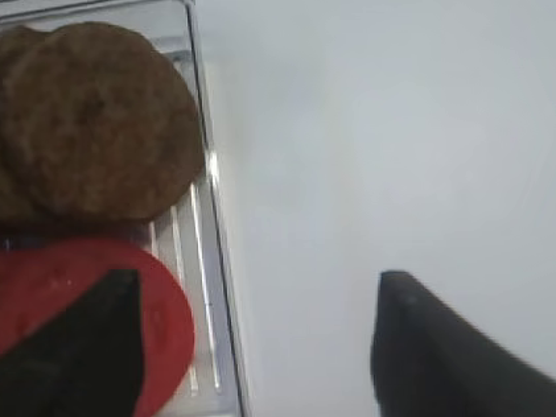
* **the spot at (x=411, y=296) vs the spot at (x=544, y=107) closest:** The spot at (x=411, y=296)
* **dist the spot at (x=411, y=296) to the spot at (x=268, y=395):** 7.8 in
* **the spot at (x=49, y=147) → the spot at (x=526, y=46) length:** 8.7 in
* **the spot at (x=49, y=147) distance from viewpoint:** 9.9 in
* **3D distance between the spot at (x=411, y=205) and the spot at (x=544, y=107):** 3.0 in
* **the spot at (x=268, y=395) depth from viewpoint:** 11.4 in
* **sensor-to-spot at (x=411, y=205) distance:** 11.7 in
* **the spot at (x=526, y=46) distance from lens:** 12.0 in
